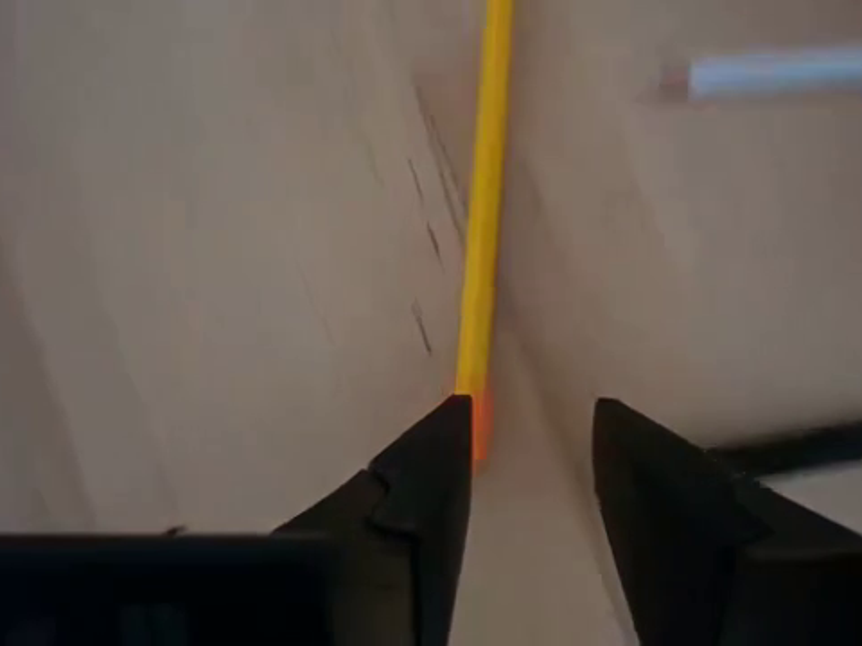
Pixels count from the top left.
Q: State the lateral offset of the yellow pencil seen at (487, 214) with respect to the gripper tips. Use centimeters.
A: Left: 1cm.
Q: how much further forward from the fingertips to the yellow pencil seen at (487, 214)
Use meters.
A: About 0.05m.
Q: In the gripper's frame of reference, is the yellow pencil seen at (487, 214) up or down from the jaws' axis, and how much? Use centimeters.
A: Up: 3cm.
